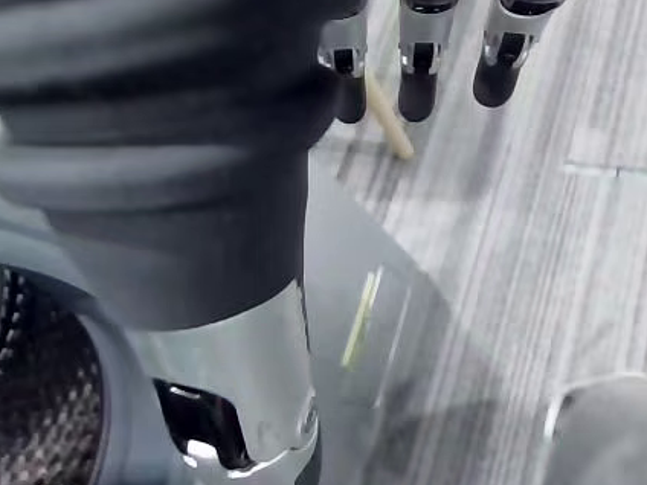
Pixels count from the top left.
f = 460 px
**Check whether the distance from the camera to the surface at (159, 232) exceeds 3.5cm.**
yes

**Calculate the distance from the surface at (368, 270) to the surface at (496, 16). Answer in centimeters.**
34.7cm

**Need depth of the surface at (496, 16) from the camera. Answer in centimeters.**
11.7cm

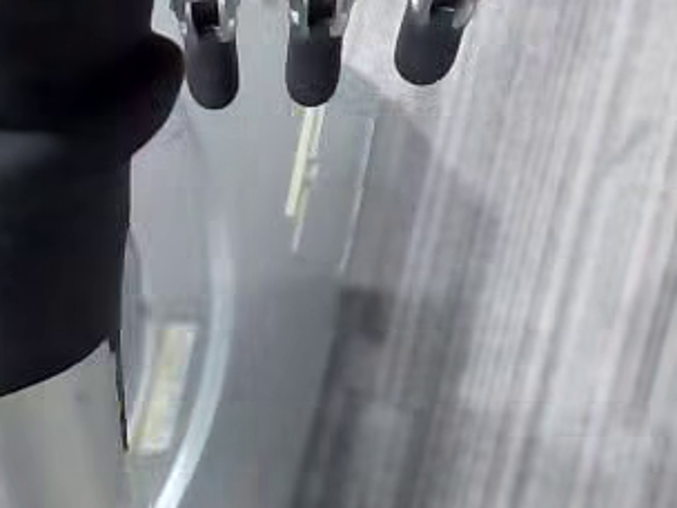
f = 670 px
**Check whether the distance from the camera to the surface at (517, 457) exceeds 100cm.**
no

**Calculate the distance from the surface at (624, 252) to the surface at (275, 212). Answer in centimeters.**
27.6cm

**Need depth of the surface at (401, 275) from the camera. Answer in centimeters.**
64.1cm

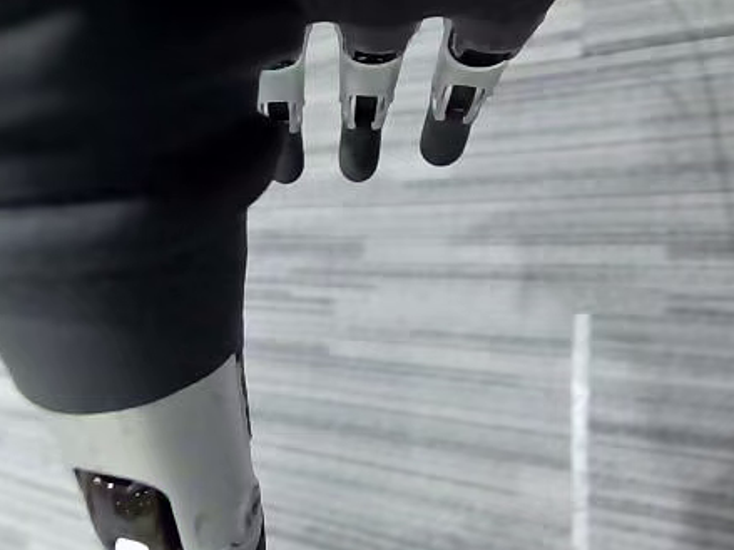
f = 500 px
**Check whether the distance from the camera to the surface at (156, 216) exceeds 6cm.**
no

**Calculate the distance from the surface at (560, 66) to the surface at (156, 216). Answer in centimeters.**
67.4cm

**Need depth of the surface at (537, 139) from the camera. Answer in centimeters.**
61.2cm

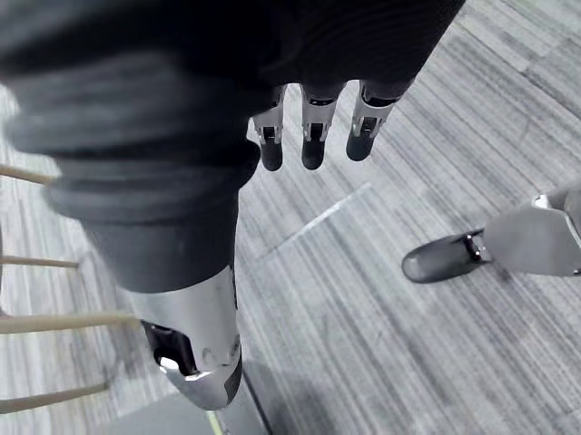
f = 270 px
**Check whether the distance from the camera to the surface at (410, 223) exceeds 30cm.**
yes

**Calculate the distance from the surface at (348, 242) to the surface at (59, 250). Answer in centimeters.**
104.7cm

**Need depth of the surface at (252, 266) from the camera. Answer in centimeters.**
64.4cm

